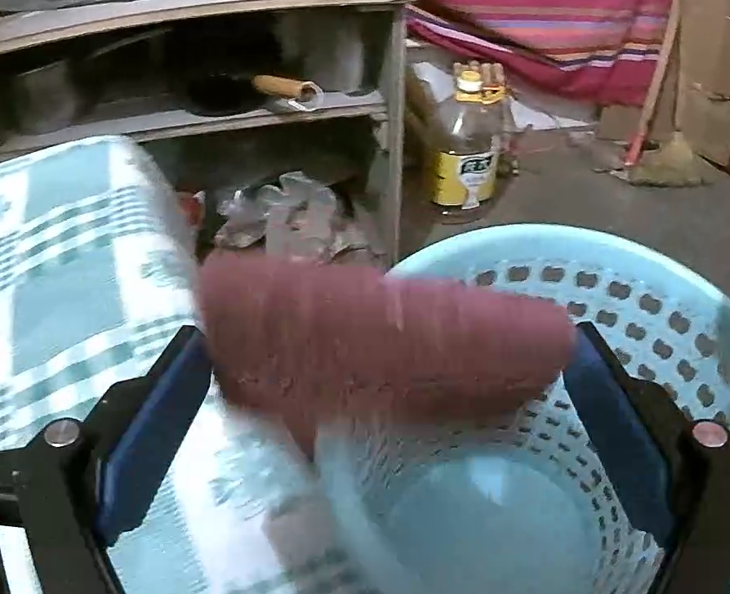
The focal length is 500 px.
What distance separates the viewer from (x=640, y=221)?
1.133m

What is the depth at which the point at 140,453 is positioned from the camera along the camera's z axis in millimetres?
79

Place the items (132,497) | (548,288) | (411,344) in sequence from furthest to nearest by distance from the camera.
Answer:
(548,288) > (411,344) > (132,497)

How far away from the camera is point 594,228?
3.659ft

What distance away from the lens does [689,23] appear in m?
1.116

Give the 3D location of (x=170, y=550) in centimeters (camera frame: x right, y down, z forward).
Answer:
(-7.7, 10.6, 17.5)

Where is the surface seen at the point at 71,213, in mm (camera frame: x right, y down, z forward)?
(-219, -52, 327)

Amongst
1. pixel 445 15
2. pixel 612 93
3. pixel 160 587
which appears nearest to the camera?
pixel 160 587

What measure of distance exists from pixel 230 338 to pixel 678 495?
3.63 inches

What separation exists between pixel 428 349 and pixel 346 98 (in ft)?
2.407

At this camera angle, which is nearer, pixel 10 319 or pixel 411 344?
pixel 411 344

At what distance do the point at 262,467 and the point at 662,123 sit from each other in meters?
1.545

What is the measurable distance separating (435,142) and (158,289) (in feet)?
2.827

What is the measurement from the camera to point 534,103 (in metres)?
1.319

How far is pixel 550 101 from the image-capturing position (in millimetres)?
1326

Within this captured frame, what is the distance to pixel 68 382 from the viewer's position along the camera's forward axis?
0.230 meters

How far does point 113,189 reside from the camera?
0.351 m

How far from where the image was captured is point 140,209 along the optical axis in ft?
1.101

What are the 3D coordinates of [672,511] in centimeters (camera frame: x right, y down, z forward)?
(4.6, 3.6, 6.3)

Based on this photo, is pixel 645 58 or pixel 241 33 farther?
pixel 645 58

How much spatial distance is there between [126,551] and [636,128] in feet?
5.019

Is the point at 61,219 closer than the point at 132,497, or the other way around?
the point at 132,497

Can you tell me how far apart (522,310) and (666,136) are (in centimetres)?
153.9
